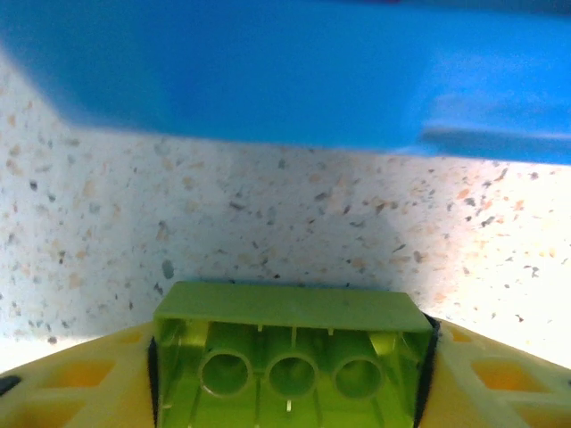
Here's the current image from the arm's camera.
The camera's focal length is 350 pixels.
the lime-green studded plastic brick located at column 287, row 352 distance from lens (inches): 3.2
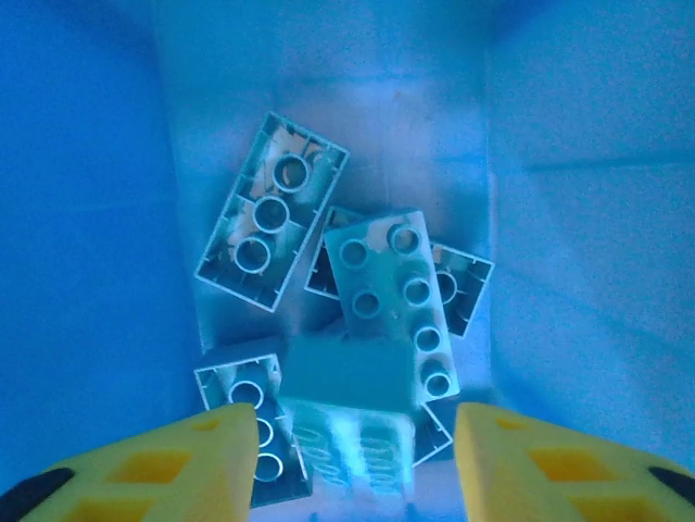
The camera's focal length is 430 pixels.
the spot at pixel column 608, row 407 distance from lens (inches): 4.3
